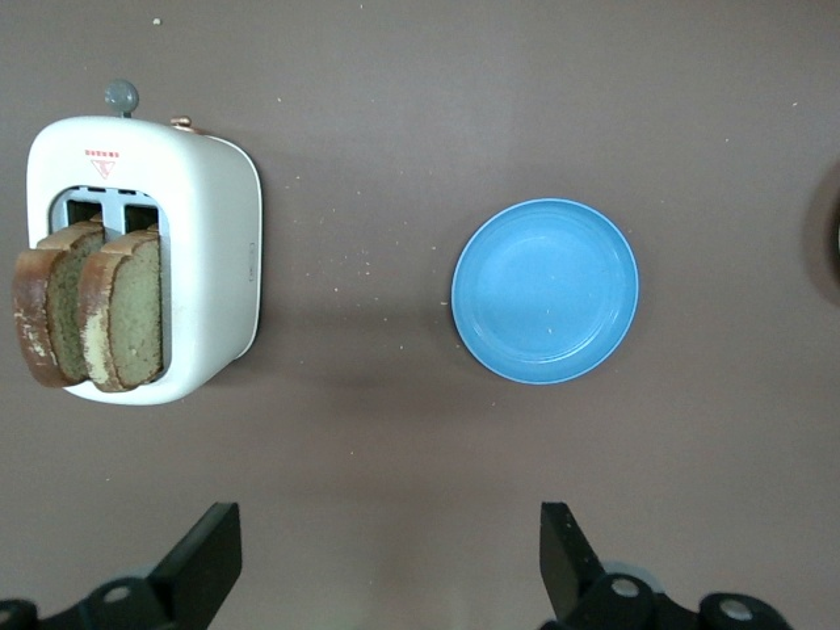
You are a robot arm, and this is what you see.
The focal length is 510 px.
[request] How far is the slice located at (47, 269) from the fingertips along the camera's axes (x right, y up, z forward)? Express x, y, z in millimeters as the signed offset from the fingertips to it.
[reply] (-226, 94, 153)
